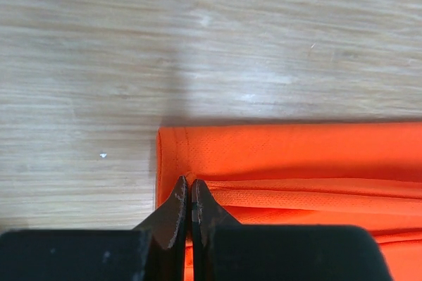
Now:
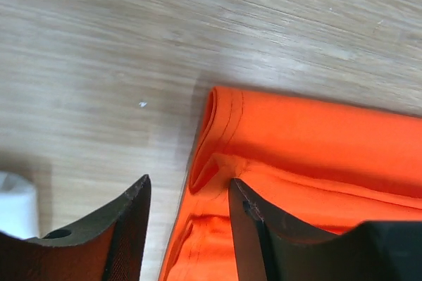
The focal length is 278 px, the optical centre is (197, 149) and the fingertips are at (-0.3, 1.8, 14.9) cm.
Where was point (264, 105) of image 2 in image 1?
[209, 136]
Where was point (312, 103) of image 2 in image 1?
[258, 127]
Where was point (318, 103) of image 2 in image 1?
[265, 126]
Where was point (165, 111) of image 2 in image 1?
[126, 158]
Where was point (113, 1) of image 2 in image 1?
[55, 71]
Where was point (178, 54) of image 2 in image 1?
[128, 106]
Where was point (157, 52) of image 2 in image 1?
[107, 107]
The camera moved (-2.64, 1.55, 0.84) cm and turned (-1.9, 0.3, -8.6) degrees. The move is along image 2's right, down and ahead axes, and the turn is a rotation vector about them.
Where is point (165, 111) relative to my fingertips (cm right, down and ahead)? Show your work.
In image 1: (126, 158)
Lens distortion: small
Without the rotation = (126, 158) rotated by (1.9, -0.3, 8.6) degrees = (125, 138)
Disparity in x = 125 − 165 = -40 px
Pixels from centre = 125 − 197 = -72 px
Depth = (focal length × move right − pixels from centre × move ahead) / disparity = (278 × (-2.64) − (-72) × 0.84) / (-40) = (-733.92 − (-60.48)) / (-40) = -673.44 / (-40) = 16.8 cm
Right of the camera = (x − centre x) × depth / focal length = (165 − 197) × 16.8 / 278 = -1.9 cm
Down from the camera = (y − centre y) × depth / focal length = (111 − 149) × 16.8 / 278 = -2.3 cm
Offset = (right, down, depth) − fingertips = (-1.9, -2.3, 16.8) − (-0.3, 1.8, 14.9) = (-1.6, -4.1, 1.9) cm
Would closing now pinch that exact spot? no
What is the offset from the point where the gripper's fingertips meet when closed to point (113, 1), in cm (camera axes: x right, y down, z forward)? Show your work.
In image 1: (55, 71)
Lens distortion: small
Without the rotation = (55, 71) rotated by (1.9, -0.3, 8.6) degrees = (66, 40)
Disparity in x = 66 − 113 = -47 px
Pixels from centre = 66 − 197 = -131 px
Depth = (focal length × move right − pixels from centre × move ahead) / disparity = (278 × (-2.64) − (-131) × 0.84) / (-47) = (-733.92 − (-110.04)) / (-47) = -623.88 / (-47) = 13.3 cm
Right of the camera = (x − centre x) × depth / focal length = (113 − 197) × 13.3 / 278 = -4.0 cm
Down from the camera = (y − centre y) × depth / focal length = (1 − 149) × 13.3 / 278 = -7.1 cm
Offset = (right, down, depth) − fingertips = (-4.0, -7.1, 13.3) − (-0.3, 1.8, 14.9) = (-3.7, -8.9, -1.6) cm
Would closing now pinch that exact spot? no
